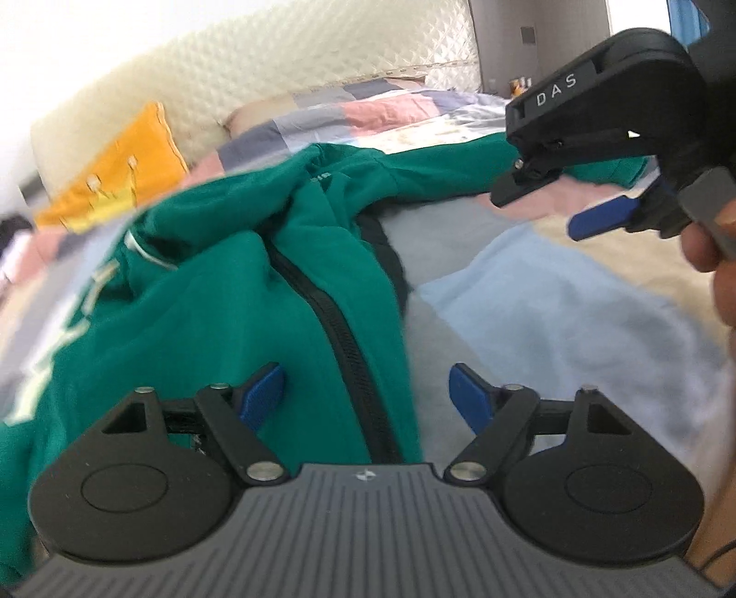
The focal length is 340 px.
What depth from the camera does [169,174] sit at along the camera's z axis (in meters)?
0.836

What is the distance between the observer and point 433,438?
0.183 meters

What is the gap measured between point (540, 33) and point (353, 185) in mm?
1484

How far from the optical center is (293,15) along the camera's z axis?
0.870m

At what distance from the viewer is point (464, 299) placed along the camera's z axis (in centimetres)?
27.3

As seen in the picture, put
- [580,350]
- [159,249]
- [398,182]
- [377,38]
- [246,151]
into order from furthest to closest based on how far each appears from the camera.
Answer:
[377,38]
[246,151]
[398,182]
[159,249]
[580,350]

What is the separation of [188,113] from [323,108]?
502 mm

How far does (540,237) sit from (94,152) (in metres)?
1.303

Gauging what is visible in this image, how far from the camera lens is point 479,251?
1.079 feet

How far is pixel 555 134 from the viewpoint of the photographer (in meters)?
0.119

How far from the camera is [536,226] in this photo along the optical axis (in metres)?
0.340

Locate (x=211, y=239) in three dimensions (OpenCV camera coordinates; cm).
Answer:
(-15.2, -4.8, 30.9)

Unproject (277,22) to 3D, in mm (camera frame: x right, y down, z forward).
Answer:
(-302, -887, 867)

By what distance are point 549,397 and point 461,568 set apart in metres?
0.177

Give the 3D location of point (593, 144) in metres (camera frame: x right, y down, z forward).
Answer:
(0.098, -0.063, 0.117)

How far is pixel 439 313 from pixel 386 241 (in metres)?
0.114

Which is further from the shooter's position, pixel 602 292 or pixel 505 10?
pixel 505 10

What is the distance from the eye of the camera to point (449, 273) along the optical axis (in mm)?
310

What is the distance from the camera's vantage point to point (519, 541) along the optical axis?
0.129ft

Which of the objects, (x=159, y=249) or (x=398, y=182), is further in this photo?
(x=398, y=182)

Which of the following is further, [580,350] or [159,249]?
[159,249]

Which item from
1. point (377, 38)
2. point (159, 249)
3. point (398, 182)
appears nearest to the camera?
point (159, 249)

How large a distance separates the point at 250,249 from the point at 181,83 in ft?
3.361
